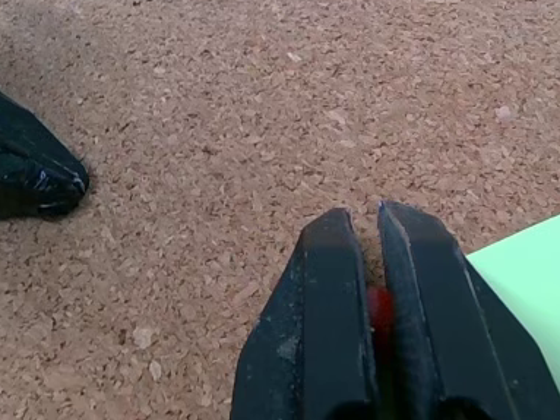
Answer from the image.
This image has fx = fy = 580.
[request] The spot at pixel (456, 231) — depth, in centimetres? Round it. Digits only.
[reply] 11
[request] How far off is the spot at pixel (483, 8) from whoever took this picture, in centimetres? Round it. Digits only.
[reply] 14
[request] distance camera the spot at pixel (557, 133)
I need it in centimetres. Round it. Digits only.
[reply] 11
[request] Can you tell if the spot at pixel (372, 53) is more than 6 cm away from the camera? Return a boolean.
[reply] true
